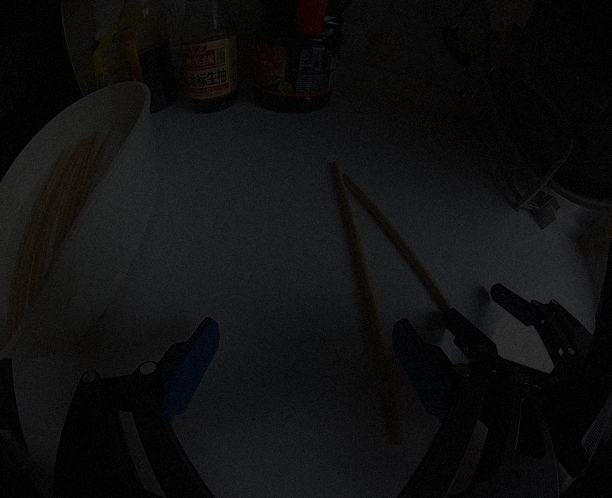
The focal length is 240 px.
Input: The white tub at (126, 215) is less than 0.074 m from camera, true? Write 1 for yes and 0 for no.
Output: 0
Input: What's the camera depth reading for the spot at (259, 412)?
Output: 0.118 m
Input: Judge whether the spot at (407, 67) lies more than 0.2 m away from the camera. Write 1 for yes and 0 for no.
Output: 1
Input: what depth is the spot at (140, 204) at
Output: 0.130 m
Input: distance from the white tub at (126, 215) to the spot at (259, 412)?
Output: 0.146 m
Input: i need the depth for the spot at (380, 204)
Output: 0.197 m
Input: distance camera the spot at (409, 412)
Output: 0.125 m
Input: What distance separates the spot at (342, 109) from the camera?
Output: 0.263 m
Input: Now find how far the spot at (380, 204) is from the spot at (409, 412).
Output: 0.171 m
